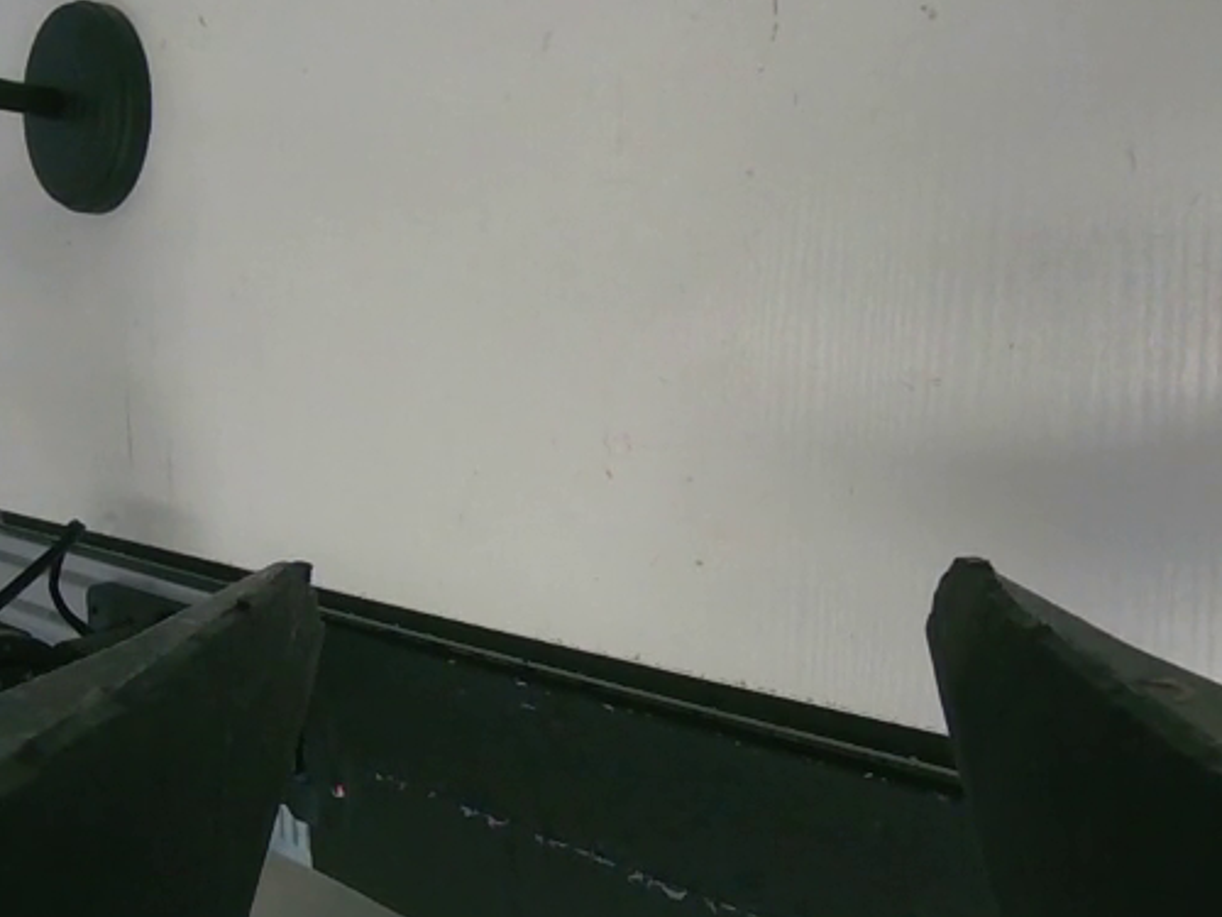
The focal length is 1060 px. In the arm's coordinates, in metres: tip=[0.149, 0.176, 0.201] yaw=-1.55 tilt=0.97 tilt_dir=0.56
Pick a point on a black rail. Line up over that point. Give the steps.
Black rail: at (629, 791)
Going straight down, the gripper lands at: (1032, 465)
Offset right in the picture ≈ -0.145 m
Offset up in the picture ≈ -0.133 m
Picture right, in the arm's axes = (cos(yaw), sin(yaw)) = (cos(-1.55), sin(-1.55)) = (0.021, -1.000)
Picture up, in the arm's axes = (-sin(yaw), cos(yaw)) = (1.000, 0.021)
Move = offset right × picture right + offset up × picture up = -0.145 × (0.021, -1.000) + (-0.133) × (1.000, 0.021) = (-0.136, 0.142) m
Target = tip + move = (0.149, 0.176) + (-0.136, 0.142) = (0.013, 0.318) m
Distance to move = √((-0.136)² + 0.142²) = 0.197 m
Lined up to begin with (within 0.02 m)? 0.197 ≥ 0.02, so no
